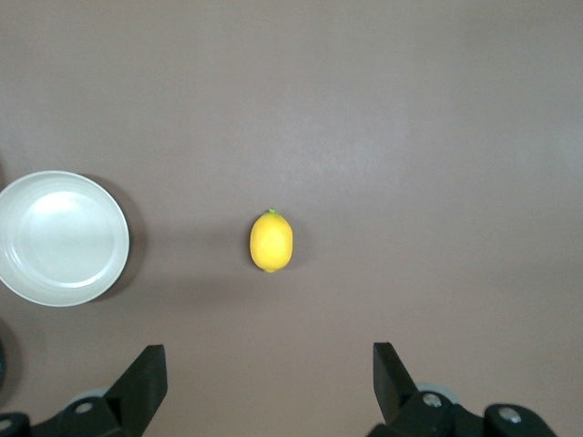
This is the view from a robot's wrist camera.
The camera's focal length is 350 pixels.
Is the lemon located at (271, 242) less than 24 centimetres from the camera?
No
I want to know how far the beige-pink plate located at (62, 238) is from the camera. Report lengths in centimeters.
Approximately 52.0 centimetres
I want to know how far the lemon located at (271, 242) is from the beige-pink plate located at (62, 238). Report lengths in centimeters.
Approximately 31.5 centimetres
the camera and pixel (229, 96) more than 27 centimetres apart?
Yes
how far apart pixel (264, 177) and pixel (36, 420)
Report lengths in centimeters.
Approximately 51.9 centimetres
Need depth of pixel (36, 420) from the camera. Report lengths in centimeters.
Approximately 54.7 centimetres
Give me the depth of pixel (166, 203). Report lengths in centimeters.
Approximately 53.4 centimetres
